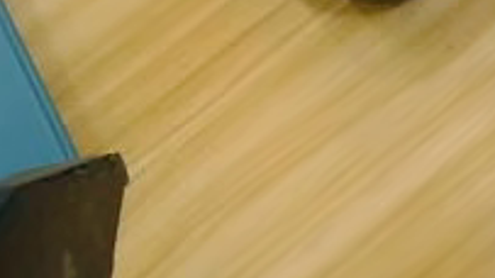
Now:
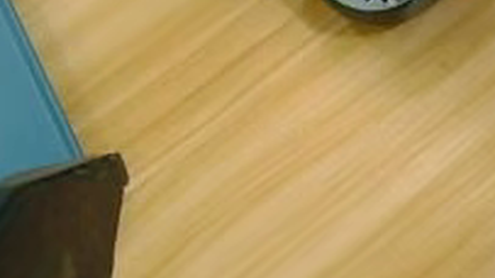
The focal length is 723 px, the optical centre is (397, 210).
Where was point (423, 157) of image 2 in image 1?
[429, 144]
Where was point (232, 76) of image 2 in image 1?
[229, 60]
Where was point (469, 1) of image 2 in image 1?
out of view
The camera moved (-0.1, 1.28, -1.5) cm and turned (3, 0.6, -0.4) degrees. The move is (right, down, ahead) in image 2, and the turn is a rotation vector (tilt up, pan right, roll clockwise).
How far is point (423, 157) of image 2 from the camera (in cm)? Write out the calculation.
Match in image 1: (429, 144)
Lens distortion: small
Corrected for the turn = (429, 144) rotated by (-3, -0.6, 0.4) degrees = (422, 182)
Parallax in y = 182 - 157 = 25 px
Pixels from centre = 182 - 210 = -28 px
Depth = (focal length * move down - pixels from centre * move ahead) / parallax = (723 * 1.28 - (-28) * (-1.5)) / 25 = (925.44 - 42) / 25 = 883.44 / 25 = 35.3 cm
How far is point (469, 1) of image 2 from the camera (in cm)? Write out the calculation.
Match in image 1: out of view, so can't triangulate
Estimated depth ≈ 37.1 cm
